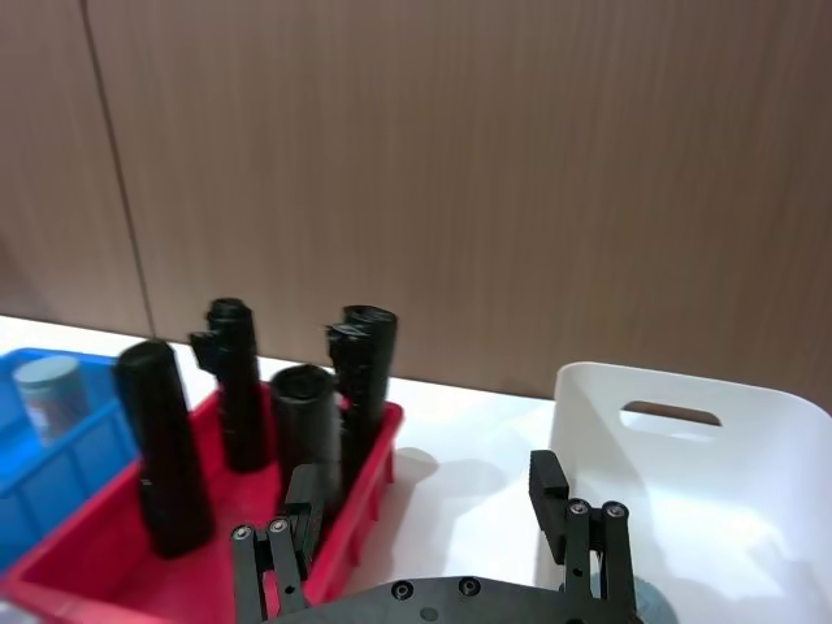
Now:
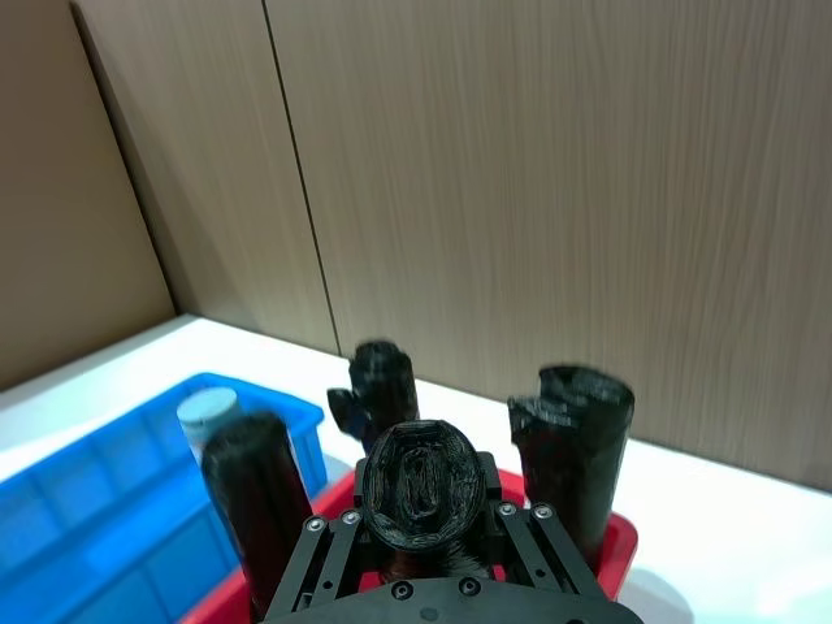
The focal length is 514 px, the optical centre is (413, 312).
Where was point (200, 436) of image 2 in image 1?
[43, 395]
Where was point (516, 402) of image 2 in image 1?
[330, 326]
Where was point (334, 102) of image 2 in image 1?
[159, 109]
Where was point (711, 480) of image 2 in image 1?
[449, 395]
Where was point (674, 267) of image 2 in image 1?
[423, 254]
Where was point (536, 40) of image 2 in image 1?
[333, 93]
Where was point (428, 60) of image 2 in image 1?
[249, 91]
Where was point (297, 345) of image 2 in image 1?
[103, 330]
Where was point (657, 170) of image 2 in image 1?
[411, 190]
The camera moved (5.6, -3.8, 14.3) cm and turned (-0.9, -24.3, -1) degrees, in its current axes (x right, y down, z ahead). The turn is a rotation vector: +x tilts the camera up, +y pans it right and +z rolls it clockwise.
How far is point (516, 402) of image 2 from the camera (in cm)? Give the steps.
Match in image 1: (330, 326)
Lens distortion: small
Without the rotation = (330, 326) rotated by (0.9, 24.3, 1) degrees = (552, 319)
Parallax in y = 319 − 402 = -83 px
Pixels from centre = 319 − 312 = 7 px
Depth = (focal length × move down − pixels from centre × move ahead) ÷ parallax = (514 × (-3.8) − 7 × 14.3) ÷ (-83) = (-1953.2 − 100.1) ÷ (-83) = -2053.3 ÷ (-83) = 24.7 cm
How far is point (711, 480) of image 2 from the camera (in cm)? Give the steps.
Match in image 1: (449, 395)
Lens distortion: small
Without the rotation = (449, 395) rotated by (0.9, 24.3, 1) degrees = (688, 400)
Parallax in y = 400 − 480 = -80 px
Pixels from centre = 400 − 312 = 88 px
Depth = (focal length × move down − pixels from centre × move ahead) ÷ parallax = (514 × (-3.8) − 88 × 14.3) ÷ (-80) = (-1953.2 − 1258.4) ÷ (-80) = -3211.6 ÷ (-80) = 40.1 cm
